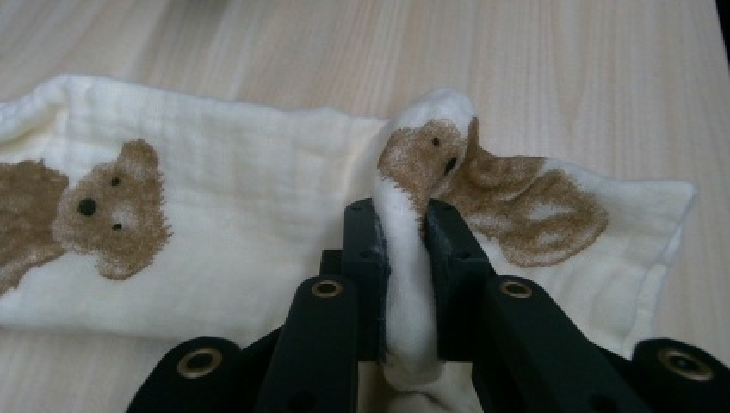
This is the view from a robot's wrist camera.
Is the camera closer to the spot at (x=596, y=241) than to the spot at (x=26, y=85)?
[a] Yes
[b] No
[a] Yes
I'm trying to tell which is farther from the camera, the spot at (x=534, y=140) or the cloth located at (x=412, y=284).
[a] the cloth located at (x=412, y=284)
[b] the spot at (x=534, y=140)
[b] the spot at (x=534, y=140)
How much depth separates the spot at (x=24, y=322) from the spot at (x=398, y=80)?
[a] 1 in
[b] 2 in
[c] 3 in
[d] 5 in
[b] 2 in
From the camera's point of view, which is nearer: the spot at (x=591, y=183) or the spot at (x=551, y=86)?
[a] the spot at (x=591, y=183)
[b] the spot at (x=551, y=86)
[a] the spot at (x=591, y=183)
